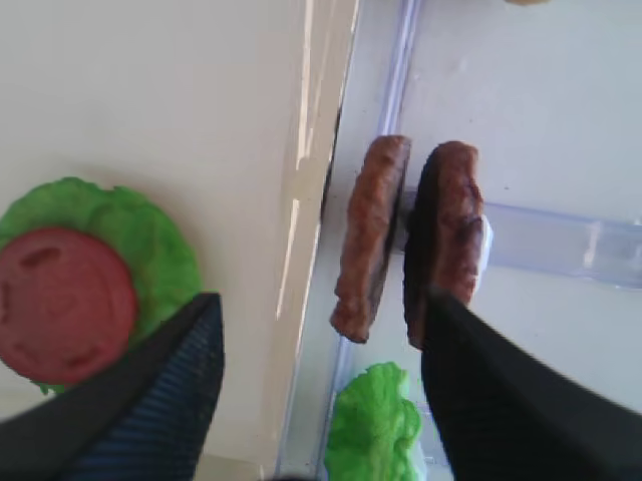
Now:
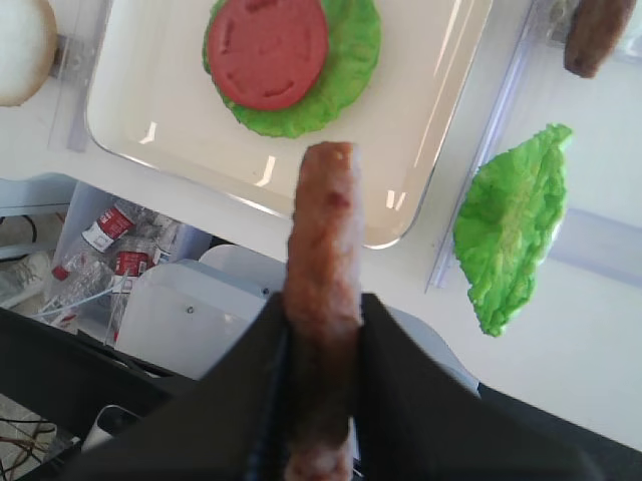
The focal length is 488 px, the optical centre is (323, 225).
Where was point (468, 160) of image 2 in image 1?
[329, 375]
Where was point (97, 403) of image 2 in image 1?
out of view
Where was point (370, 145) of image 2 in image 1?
hidden
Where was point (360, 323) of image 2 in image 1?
on the gripper
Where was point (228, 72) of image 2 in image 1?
[14, 343]
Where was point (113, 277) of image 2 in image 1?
out of view
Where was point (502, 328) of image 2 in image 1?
out of view
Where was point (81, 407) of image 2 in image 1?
out of view
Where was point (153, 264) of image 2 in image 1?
hidden
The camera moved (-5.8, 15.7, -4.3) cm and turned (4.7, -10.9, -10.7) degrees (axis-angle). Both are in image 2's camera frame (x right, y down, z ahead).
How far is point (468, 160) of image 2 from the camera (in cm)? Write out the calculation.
Match in image 1: (329, 375)
Lens distortion: small
Without the rotation = (329, 375) rotated by (-4.7, 10.9, 10.7) degrees = (391, 430)
Shift in y = 430 - 160 = 270 px
Pixels from centre = 430 - 225 = 205 px
Depth = (focal length · move down - pixels from centre · move ahead) / shift = (488 · 15.7 - 205 · (-4.3)) / 270 = (7661.6 - (-881.5)) / 270 = 8543.1 / 270 = 31.6 cm
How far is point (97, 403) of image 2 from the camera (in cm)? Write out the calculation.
Match in image 1: out of view, so can't triangulate
Depth ≈ 43.4 cm
